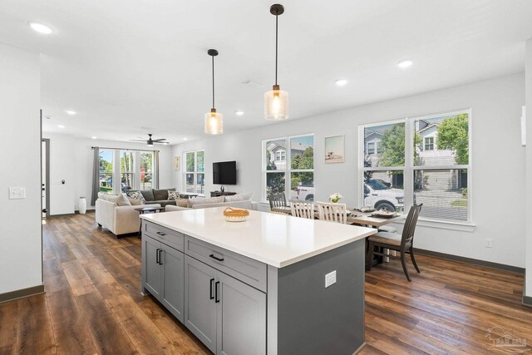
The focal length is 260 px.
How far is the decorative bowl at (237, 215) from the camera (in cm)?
242.4
